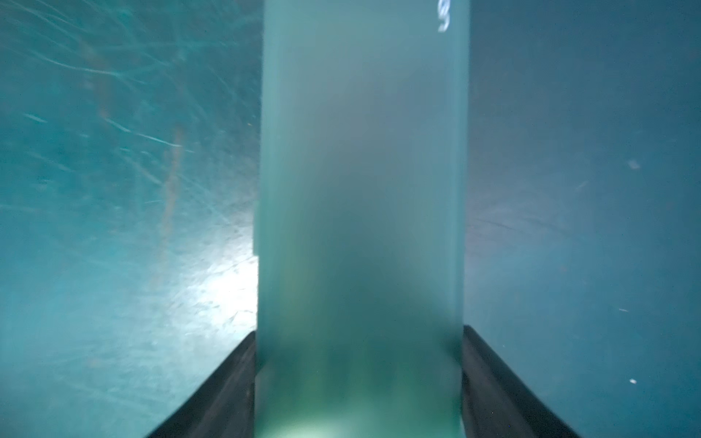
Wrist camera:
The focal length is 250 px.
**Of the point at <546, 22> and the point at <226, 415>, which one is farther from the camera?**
the point at <546, 22>

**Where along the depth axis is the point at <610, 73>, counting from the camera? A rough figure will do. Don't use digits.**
one hundred nineteen millimetres

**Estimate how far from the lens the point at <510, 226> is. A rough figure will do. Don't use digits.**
one hundred thirty-two millimetres

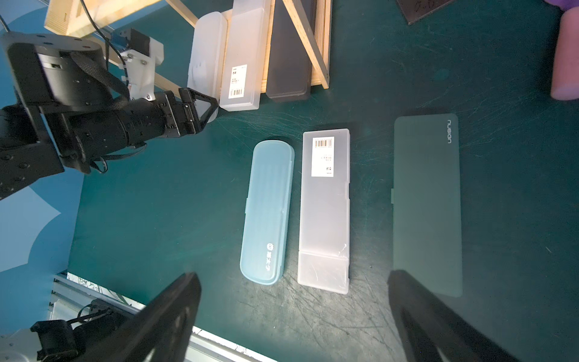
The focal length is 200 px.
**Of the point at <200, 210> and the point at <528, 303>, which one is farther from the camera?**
the point at <200, 210>

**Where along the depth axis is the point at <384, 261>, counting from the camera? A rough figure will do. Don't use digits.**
two hundred seventy-four millimetres

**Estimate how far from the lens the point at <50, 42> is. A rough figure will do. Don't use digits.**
one hundred ninety-seven millimetres

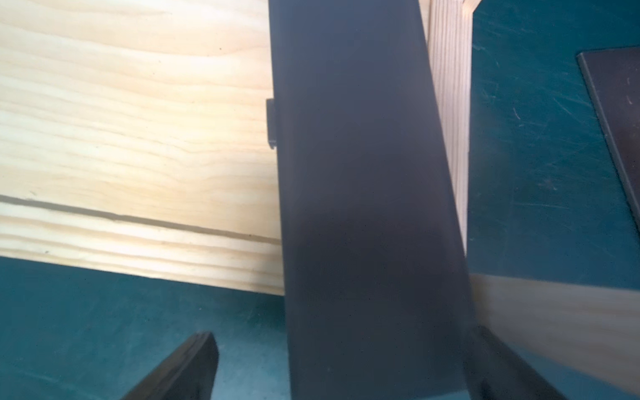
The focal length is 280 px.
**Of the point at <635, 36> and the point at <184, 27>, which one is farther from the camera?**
the point at <635, 36>

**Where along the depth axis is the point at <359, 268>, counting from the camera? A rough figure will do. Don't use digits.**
one hundred six millimetres

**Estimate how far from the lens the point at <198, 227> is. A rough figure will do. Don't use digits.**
one hundred twenty-six millimetres

